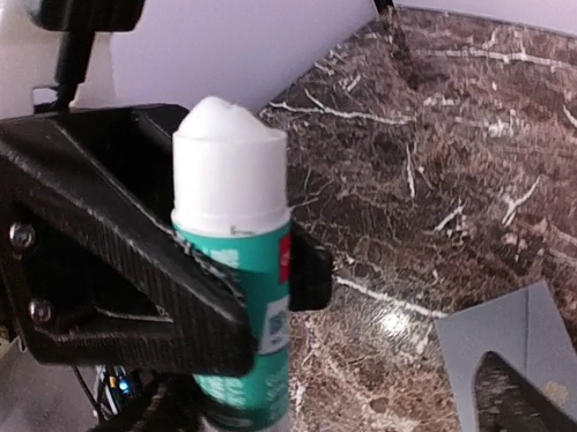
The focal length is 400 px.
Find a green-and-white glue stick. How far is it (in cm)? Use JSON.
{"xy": [230, 211], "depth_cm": 6.5}
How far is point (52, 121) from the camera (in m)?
0.082
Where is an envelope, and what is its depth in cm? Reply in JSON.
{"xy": [518, 325], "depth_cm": 30.3}
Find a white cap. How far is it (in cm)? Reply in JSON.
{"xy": [228, 156], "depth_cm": 6.3}
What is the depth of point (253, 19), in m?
0.668
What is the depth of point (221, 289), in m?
0.061
